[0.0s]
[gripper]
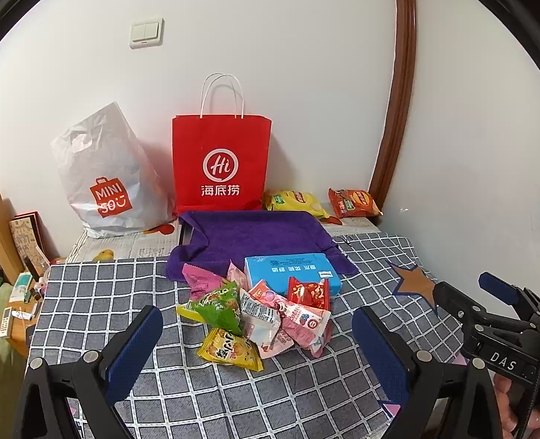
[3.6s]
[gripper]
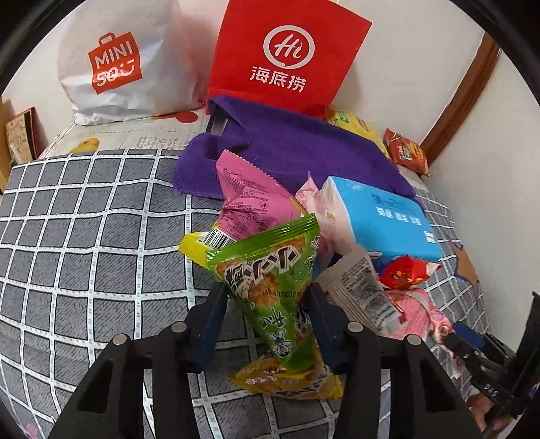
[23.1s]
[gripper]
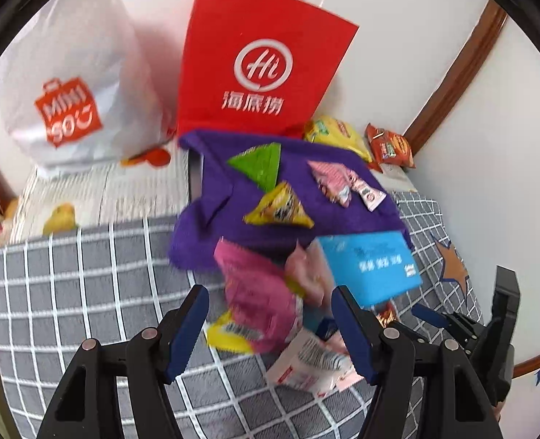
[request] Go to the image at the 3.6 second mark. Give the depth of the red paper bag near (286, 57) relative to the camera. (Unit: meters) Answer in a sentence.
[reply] The distance from the camera to the red paper bag near (286, 57) is 0.246 m.
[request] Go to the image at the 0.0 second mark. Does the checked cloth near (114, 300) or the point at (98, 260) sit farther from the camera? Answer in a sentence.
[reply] Comparing how far the checked cloth near (114, 300) and the point at (98, 260) are from the camera, the farther is the point at (98, 260).
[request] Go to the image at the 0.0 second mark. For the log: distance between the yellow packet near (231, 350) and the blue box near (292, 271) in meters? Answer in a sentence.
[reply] From the yellow packet near (231, 350) to the blue box near (292, 271) it is 0.168 m.
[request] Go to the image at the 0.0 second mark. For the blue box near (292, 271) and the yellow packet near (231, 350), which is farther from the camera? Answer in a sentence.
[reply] When the blue box near (292, 271) and the yellow packet near (231, 350) are compared by camera distance, the farther is the blue box.
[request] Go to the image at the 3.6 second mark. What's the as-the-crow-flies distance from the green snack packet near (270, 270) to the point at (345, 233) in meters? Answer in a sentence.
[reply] As the crow flies, the green snack packet near (270, 270) to the point at (345, 233) is 0.083 m.
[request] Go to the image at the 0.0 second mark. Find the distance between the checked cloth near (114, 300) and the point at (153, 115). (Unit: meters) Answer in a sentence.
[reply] Going straight from the checked cloth near (114, 300) to the point at (153, 115) covers 0.463 m.
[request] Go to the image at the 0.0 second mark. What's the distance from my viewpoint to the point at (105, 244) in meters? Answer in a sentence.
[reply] The distance from the camera to the point at (105, 244) is 0.449 m.
